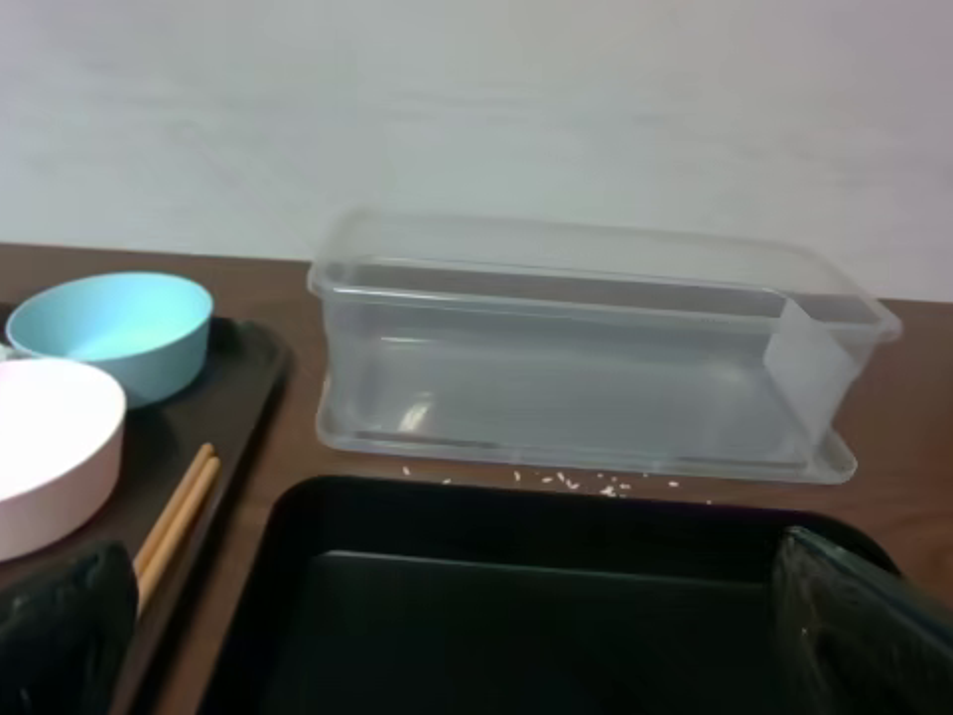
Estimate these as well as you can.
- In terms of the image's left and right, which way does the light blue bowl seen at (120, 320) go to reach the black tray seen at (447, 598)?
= right
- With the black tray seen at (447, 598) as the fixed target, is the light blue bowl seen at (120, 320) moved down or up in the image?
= down
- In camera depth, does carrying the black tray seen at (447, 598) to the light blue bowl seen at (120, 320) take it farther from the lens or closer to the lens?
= farther
